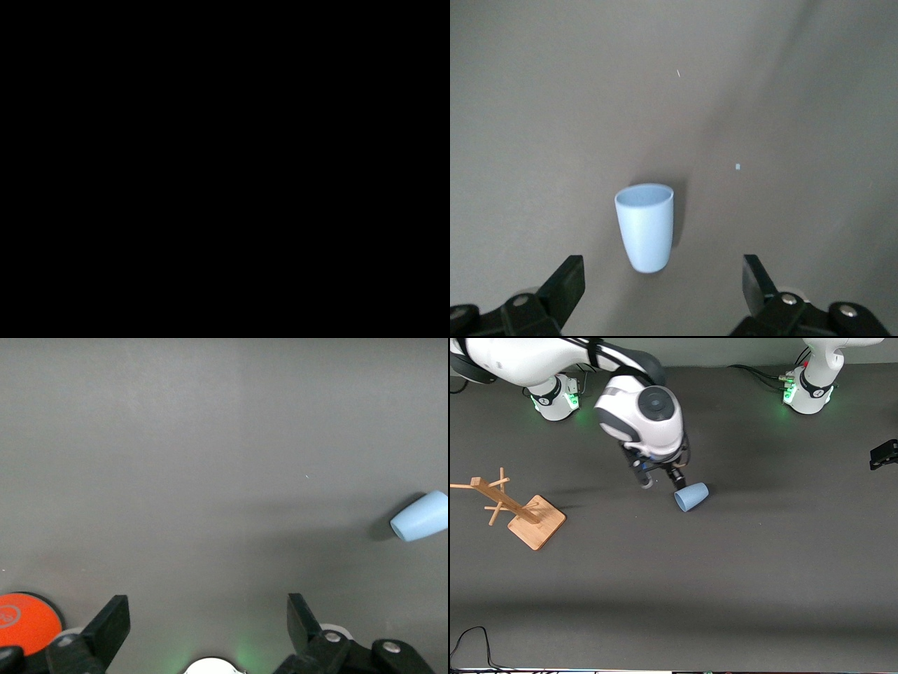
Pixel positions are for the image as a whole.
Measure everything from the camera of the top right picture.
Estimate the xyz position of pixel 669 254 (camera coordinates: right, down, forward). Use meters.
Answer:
(-0.010, 0.129, 0.409)

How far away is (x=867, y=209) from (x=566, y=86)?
50.2 cm

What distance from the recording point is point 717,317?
0.457m

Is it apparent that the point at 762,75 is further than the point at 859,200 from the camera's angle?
No

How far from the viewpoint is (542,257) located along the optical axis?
0.412 metres

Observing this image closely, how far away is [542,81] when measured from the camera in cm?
36.2

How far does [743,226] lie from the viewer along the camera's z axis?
42.8 centimetres

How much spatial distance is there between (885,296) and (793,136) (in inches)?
13.50

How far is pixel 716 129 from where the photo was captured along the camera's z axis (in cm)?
39.4

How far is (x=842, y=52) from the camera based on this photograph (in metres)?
0.386

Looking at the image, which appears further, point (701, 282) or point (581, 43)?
point (701, 282)

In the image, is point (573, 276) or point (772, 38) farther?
point (772, 38)

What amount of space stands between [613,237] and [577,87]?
0.737 feet

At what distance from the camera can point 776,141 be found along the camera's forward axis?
40.4cm

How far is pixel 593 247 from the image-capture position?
0.414 metres

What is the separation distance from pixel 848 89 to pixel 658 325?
480 millimetres

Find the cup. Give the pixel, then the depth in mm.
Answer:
[646, 227], 349 mm

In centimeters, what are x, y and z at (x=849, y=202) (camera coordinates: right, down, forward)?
(28.0, 5.4, 43.4)
